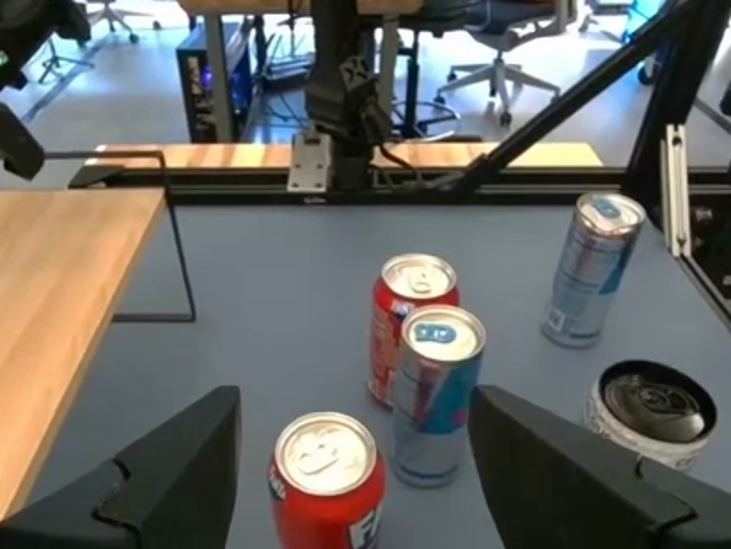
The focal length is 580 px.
Question: With the red can at 325,466 as the fixed target, is the blue-and-silver can at 444,331 moved down or up in the image?
Answer: down

Question: Someone wants to drag the red can at 325,466 to the blue-and-silver can at 444,331. Do they drag it right or left in the picture?
Answer: right

Question: Moving forward 0.6m, would the gripper's fingertips stop short of the red-and-white can at 416,281? Write 1 for yes and 0 for no.
Answer: 0

Question: Relative to the red-and-white can at 416,281, how far left/right, up/down and forward/back is the red can at 325,466, using the camera's directions?
Answer: 0.072m left, 0.105m down and 0.119m back

Question: Is advancing the gripper 0.4m enough to take its fingertips past the blue-and-silver can at 444,331? Write 1 for yes and 0 for no.
Answer: 1

